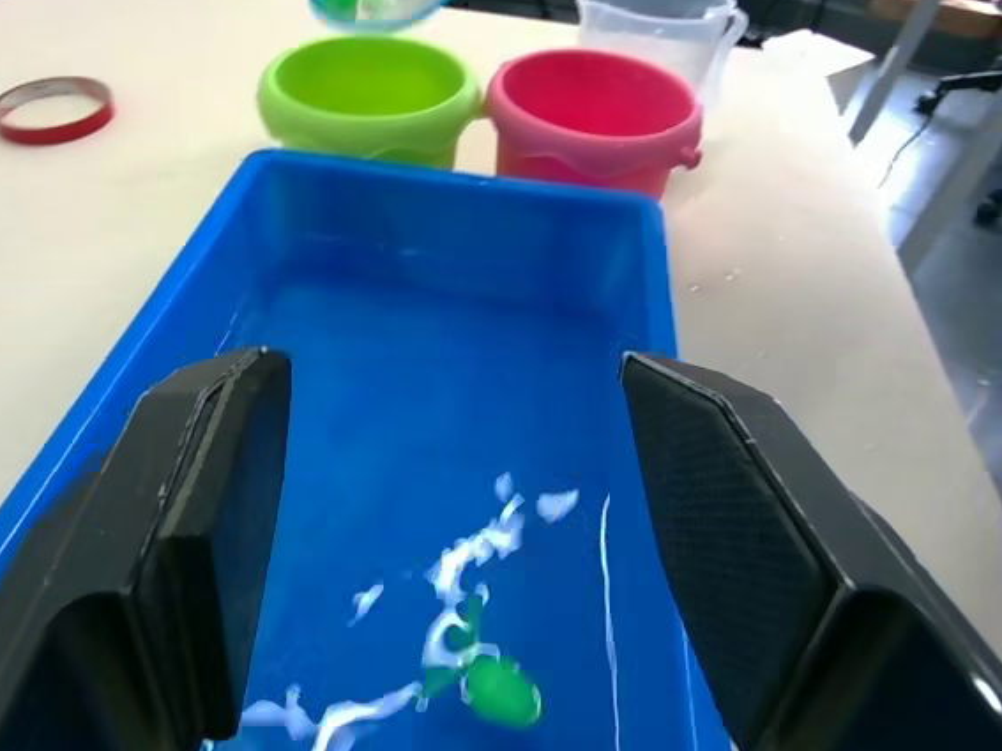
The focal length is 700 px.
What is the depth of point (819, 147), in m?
0.517
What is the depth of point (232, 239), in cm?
30.2
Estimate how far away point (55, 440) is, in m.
0.212
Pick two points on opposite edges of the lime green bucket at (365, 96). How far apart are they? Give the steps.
Real size ≈ 11.7 cm
Edges: (261, 84), (480, 110)
Apparent size = √((480 - 261)² + (110 - 84)²) = 221 px
